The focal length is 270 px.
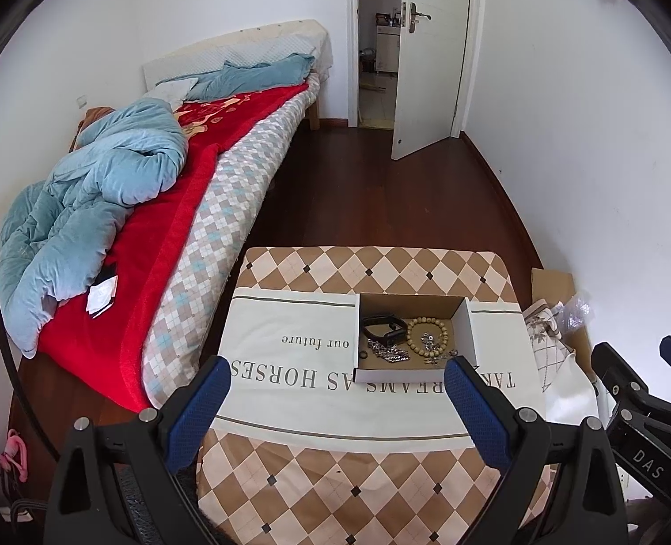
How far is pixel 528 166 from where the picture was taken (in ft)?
3.49

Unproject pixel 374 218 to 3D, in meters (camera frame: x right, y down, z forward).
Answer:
(0.188, -0.263, 1.288)

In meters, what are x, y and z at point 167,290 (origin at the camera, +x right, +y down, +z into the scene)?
(-0.337, 0.034, 0.469)

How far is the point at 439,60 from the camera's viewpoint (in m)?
1.25

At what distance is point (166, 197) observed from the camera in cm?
62.6

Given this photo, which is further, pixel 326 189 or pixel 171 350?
pixel 326 189

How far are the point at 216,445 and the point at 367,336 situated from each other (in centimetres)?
30.4

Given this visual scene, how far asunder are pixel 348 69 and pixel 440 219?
4.468 feet

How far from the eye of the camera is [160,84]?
1464 millimetres

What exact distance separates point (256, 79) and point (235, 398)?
1.77 m

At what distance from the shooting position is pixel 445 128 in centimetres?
180.9

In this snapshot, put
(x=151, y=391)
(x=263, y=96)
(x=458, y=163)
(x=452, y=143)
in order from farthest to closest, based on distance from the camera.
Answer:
(x=452, y=143)
(x=458, y=163)
(x=263, y=96)
(x=151, y=391)

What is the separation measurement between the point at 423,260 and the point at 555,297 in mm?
635

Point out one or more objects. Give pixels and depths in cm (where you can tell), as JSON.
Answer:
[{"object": "red blanket", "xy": [126, 284], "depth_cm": 44.1}, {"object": "checkered table", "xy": [334, 479], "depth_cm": 29.8}, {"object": "black band", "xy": [384, 326]}, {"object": "wooden bead bracelet", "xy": [426, 336]}, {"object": "small open cardboard box", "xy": [469, 333], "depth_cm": 36.8}]

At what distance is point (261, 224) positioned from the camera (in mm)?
1283

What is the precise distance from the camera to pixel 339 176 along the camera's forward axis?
152.7cm

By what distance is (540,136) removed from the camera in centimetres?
89.8

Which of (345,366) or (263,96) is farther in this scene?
(263,96)
